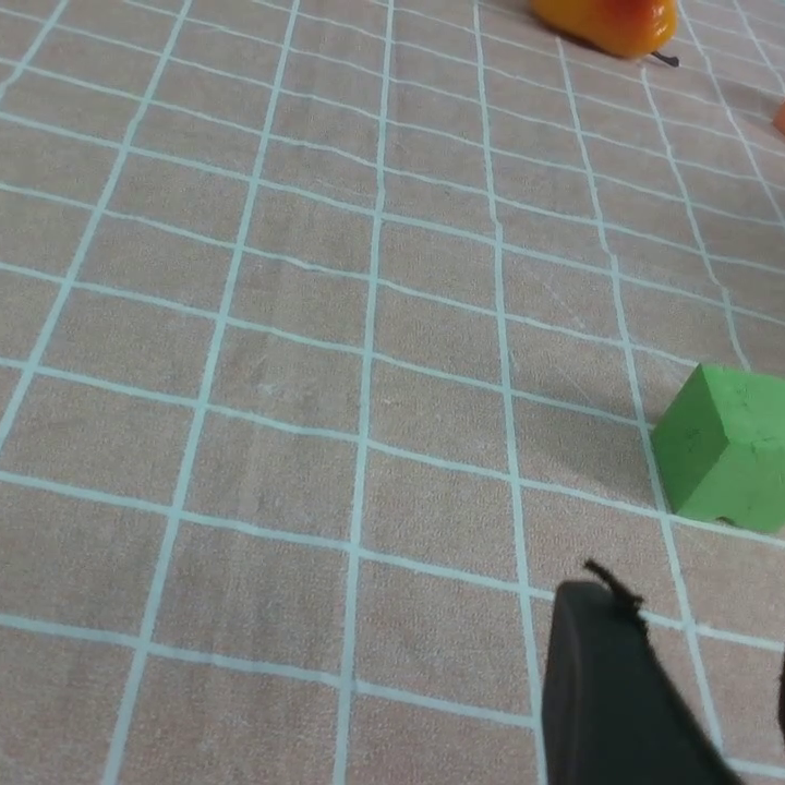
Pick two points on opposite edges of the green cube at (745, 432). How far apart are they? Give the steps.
True size ~ 4.4 cm
Edges: (729, 524), (756, 374)
Size in the image = sqrt((756 - 729)**2 + (524 - 374)**2) = 152 px
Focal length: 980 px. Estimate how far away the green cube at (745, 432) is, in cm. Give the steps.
Depth = focal length * true size / size in the image = 980 * 4.4 / 152 = 28.4 cm
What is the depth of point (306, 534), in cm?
24.5
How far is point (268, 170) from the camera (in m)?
0.366
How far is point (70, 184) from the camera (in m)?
0.326
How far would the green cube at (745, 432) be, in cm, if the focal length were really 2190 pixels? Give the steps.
Depth = focal length * true size / size in the image = 2190 * 4.4 / 152 = 63.4 cm
